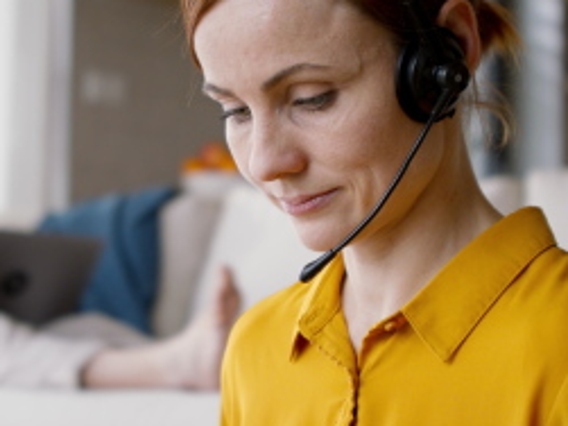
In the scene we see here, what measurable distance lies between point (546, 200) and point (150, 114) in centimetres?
280

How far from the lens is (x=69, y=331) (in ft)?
8.68

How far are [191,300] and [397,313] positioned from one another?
7.01 ft

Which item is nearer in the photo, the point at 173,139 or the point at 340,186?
the point at 340,186

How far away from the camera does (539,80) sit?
6790 millimetres

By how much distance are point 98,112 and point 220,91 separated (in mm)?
3935

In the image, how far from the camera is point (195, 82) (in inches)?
40.9

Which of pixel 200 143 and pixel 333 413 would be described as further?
pixel 200 143

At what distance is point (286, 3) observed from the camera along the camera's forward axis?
2.66 feet

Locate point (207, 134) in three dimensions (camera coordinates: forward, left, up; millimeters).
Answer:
(5143, 310, 314)

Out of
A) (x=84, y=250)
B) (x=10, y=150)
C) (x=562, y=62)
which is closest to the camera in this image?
(x=84, y=250)

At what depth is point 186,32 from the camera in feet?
3.01

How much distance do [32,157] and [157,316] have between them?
1.67 metres

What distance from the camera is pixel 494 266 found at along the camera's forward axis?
2.76 ft

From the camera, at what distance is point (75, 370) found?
2.34 m

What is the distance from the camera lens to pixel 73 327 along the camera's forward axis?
2.65 m

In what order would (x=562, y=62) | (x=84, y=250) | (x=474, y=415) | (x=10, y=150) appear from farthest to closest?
(x=562, y=62) > (x=10, y=150) > (x=84, y=250) > (x=474, y=415)

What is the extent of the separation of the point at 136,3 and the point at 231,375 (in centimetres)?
401

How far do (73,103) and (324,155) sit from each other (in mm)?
3902

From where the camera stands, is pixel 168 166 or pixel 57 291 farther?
pixel 168 166

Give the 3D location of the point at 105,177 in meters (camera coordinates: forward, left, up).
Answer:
(4.72, 0.66, 0.13)

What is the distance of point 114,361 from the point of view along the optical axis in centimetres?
232

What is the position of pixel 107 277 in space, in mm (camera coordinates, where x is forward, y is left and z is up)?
(2926, 406, -148)
